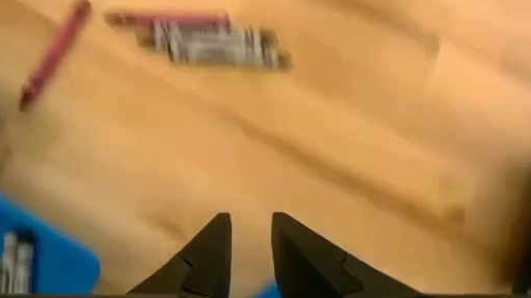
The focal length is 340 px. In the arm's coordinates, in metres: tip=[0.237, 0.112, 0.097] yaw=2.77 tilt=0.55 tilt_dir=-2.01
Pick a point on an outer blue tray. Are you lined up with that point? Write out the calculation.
Outer blue tray: at (65, 271)
Where the gripper would land: (231, 226)
Offset right in the picture ≈ -0.103 m
Offset up in the picture ≈ -0.028 m
Picture right, in the arm's axes = (cos(yaw), sin(yaw)) = (cos(2.77), sin(2.77)) = (-0.932, 0.363)
Picture up, in the arm's axes = (-sin(yaw), cos(yaw)) = (-0.363, -0.932)
Move = offset right · picture right + offset up · picture up = -0.103 · (-0.932, 0.363) + (-0.028) · (-0.363, -0.932) = (0.106, -0.011) m
Goal = tip + move = (0.237, 0.112) + (0.106, -0.011) = (0.343, 0.101) m
Distance to move = √(0.106² + (-0.011)²) = 0.107 m
Lined up (within 0.02 m)? 0.107 ≥ 0.02, so no
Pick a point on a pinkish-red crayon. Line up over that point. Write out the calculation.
Pinkish-red crayon: at (67, 32)
Where the gripper would land: (231, 226)
Offset right in the picture ≈ -0.117 m
Offset up in the picture ≈ 0.135 m
Picture right, in the arm's axes = (cos(yaw), sin(yaw)) = (cos(2.77), sin(2.77)) = (-0.932, 0.363)
Picture up, in the arm's axes = (-sin(yaw), cos(yaw)) = (-0.363, -0.932)
Move = offset right · picture right + offset up · picture up = -0.117 · (-0.932, 0.363) + 0.135 · (-0.363, -0.932) = (0.060, -0.168) m
Goal = tip + move = (0.237, 0.112) + (0.060, -0.168) = (0.297, -0.056) m
Distance to move = √(0.060² + (-0.168)²) = 0.178 m
Lined up before moving (within 0.02 m)? 0.178 ≥ 0.02, so no
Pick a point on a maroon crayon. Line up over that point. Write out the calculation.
Maroon crayon: at (123, 19)
Where the gripper would land: (231, 226)
Offset right in the picture ≈ -0.080 m
Offset up in the picture ≈ 0.150 m
Picture right, in the arm's axes = (cos(yaw), sin(yaw)) = (cos(2.77), sin(2.77)) = (-0.932, 0.363)
Picture up, in the arm's axes = (-sin(yaw), cos(yaw)) = (-0.363, -0.932)
Move = offset right · picture right + offset up · picture up = -0.080 · (-0.932, 0.363) + 0.150 · (-0.363, -0.932) = (0.020, -0.169) m
Goal = tip + move = (0.237, 0.112) + (0.020, -0.169) = (0.257, -0.057) m
Distance to move = √(0.020² + (-0.169)²) = 0.170 m
Lined up before moving (within 0.02 m)? 0.170 ≥ 0.02, so no
